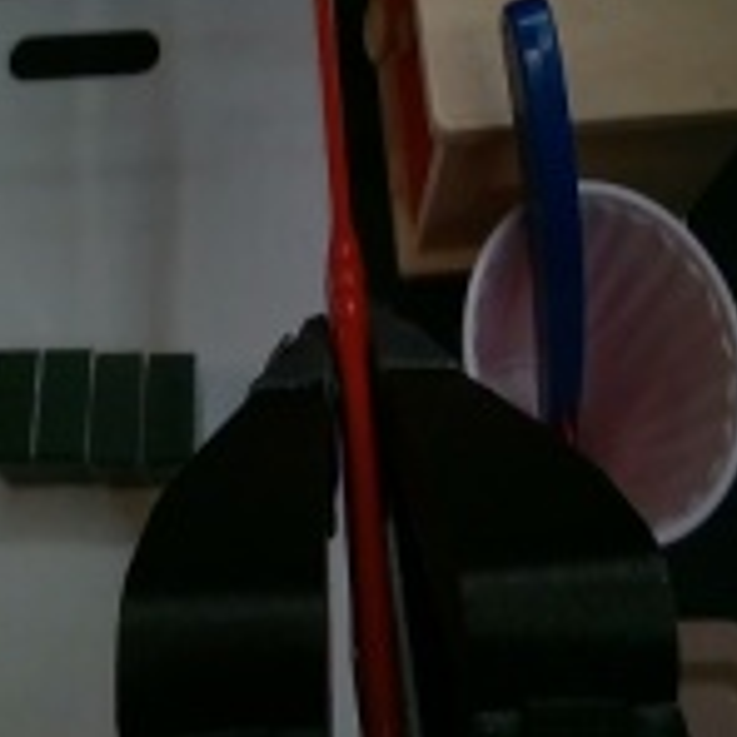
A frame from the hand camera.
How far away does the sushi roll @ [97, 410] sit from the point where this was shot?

Its depth is about 31.7 cm.

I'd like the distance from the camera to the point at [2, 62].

Its depth is about 38.5 cm.

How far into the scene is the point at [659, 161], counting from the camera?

It's 32.0 cm away.

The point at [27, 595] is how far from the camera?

I'd say 32.5 cm.

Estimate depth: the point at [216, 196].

38.1 cm or so.

